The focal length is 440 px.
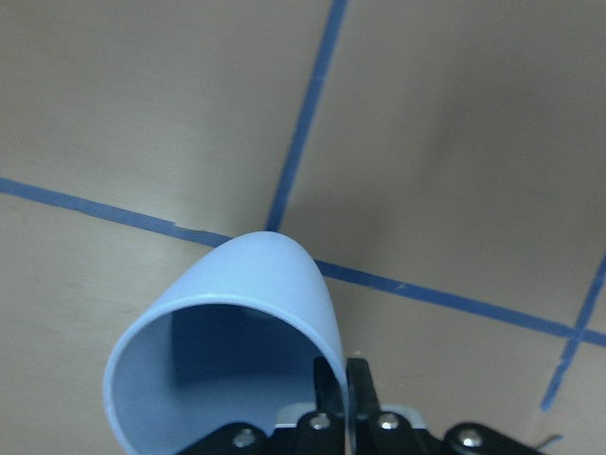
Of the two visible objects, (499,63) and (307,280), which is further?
(499,63)

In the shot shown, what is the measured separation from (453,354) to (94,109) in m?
0.30

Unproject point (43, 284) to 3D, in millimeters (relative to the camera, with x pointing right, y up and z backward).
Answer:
(-183, -39, -305)

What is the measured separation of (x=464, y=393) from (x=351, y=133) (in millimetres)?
214

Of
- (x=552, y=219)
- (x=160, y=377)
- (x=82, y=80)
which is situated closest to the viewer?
(x=160, y=377)

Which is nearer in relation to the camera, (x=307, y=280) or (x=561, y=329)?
(x=307, y=280)

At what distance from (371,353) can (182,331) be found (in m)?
0.17

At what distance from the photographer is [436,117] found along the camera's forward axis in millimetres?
298

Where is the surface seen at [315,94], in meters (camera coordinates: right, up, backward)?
(0.007, 0.090, -0.292)

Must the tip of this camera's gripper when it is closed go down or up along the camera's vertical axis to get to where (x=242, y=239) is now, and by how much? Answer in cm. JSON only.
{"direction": "up", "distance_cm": 5.3}

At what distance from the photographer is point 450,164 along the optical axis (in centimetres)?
30.4

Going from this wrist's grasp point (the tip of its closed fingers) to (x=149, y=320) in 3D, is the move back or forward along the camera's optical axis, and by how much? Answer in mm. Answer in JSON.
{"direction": "back", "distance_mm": 21}

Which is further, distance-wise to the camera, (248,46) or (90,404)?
(90,404)

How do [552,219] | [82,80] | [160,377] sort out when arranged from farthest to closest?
[552,219] > [82,80] > [160,377]

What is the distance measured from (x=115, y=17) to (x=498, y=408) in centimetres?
38.8

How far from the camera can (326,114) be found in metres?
0.29

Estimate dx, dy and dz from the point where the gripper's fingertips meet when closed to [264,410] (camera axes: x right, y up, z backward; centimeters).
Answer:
(-3.0, -2.1, -2.9)

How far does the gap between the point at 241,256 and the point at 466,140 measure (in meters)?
0.20

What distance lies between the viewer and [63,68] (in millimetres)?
282

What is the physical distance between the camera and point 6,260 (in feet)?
0.99

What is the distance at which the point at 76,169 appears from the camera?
29.3 cm

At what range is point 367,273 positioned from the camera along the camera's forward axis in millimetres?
315

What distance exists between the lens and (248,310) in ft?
0.84

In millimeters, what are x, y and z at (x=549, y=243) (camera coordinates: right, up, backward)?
(177, -10, -318)

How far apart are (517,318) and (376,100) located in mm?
190

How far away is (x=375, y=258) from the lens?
12.34 inches

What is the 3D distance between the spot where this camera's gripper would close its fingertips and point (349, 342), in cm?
16.7
